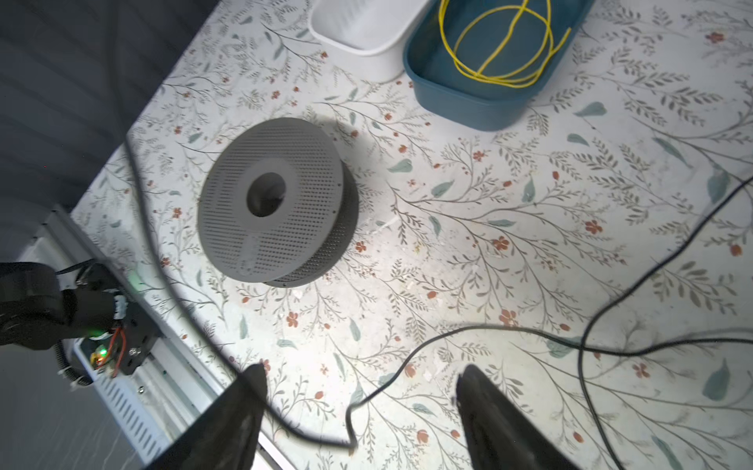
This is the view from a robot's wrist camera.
From the viewpoint of the camera, is the dark grey perforated spool to the right or left of the blue bin seen at x=479, y=105?
Answer:
Left
Take the blue bin seen at x=479, y=105 as the reference point: in the frame, is the dark grey perforated spool up or down from it?
Answer:
Down
